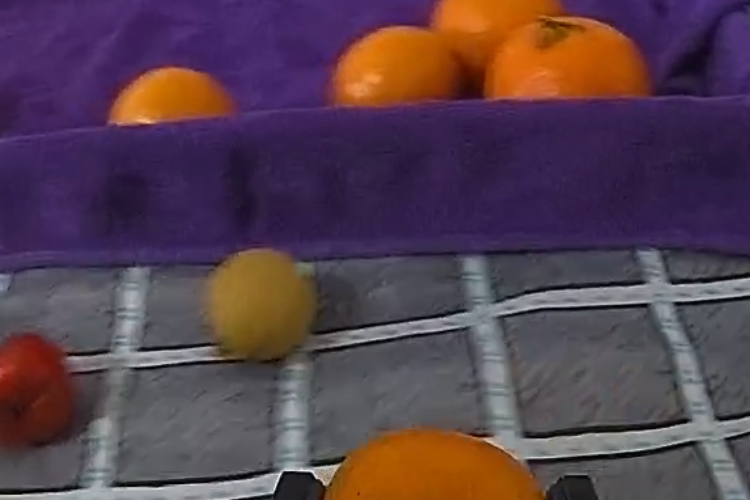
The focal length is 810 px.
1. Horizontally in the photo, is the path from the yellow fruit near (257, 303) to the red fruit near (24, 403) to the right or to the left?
Left
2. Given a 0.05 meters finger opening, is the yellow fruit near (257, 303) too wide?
Nope
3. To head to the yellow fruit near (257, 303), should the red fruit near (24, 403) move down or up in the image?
Up
